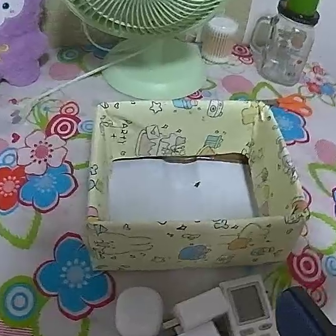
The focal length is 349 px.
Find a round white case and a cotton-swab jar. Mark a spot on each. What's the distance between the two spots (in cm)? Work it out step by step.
Round white case: at (139, 311), depth: about 31.8 cm
Cotton-swab jar: at (218, 39), depth: about 55.3 cm
Offset in the image plane: about 39.8 cm
Depth offset = 55.3 - 31.8 = 23.5 cm
Distance = sqrt(offset in the image plane^2 + depth offset^2) = sqrt(39.8^2 + 23.5^2) = 46.2 cm
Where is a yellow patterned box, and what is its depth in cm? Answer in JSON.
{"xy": [195, 246], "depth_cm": 30.5}
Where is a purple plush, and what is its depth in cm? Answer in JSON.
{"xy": [2, 17], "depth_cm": 45.5}
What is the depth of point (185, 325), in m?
0.293
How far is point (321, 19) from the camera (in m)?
0.608
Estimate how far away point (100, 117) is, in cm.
35.9
